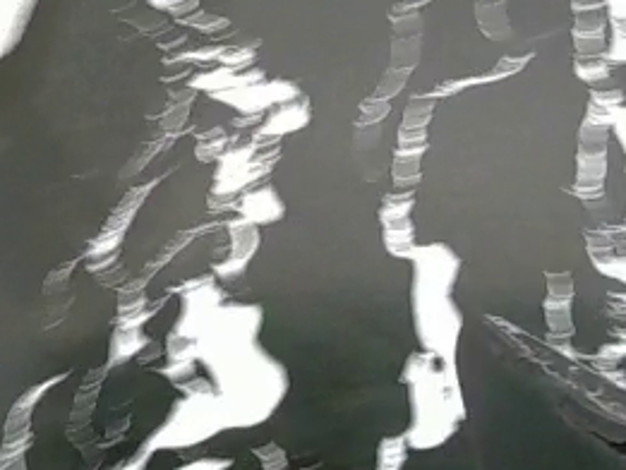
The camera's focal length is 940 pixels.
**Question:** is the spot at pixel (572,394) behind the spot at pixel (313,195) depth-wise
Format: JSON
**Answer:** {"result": false}

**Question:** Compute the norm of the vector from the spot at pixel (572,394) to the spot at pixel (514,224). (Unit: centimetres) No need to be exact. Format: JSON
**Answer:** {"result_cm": 14}

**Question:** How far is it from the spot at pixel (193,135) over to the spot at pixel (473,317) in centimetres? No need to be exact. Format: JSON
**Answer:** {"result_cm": 9}

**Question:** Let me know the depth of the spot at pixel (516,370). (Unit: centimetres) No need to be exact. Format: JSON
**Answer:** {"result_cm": 13}

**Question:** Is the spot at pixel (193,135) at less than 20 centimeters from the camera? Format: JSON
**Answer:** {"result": false}

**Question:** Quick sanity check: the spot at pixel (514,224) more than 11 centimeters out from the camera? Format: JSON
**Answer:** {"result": true}

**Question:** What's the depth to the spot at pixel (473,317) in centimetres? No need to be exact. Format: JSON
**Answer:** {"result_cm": 24}

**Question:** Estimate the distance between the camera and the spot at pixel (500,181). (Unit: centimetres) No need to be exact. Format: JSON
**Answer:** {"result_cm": 26}

